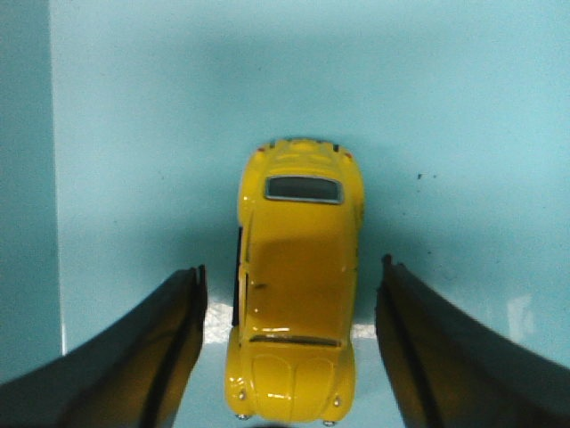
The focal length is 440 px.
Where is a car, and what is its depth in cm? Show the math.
Pixel: (289, 363)
Opposite edges: (236, 276), (356, 285)
Size in the image = √((356 - 236)² + (285 - 276)²) = 120 px
True size ≈ 4.0 cm
Depth = focal length · true size / size in the image = 440 · 4.0 / 120 = 14.7 cm
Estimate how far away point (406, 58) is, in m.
0.18
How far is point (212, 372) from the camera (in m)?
0.18
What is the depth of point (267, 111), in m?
0.18
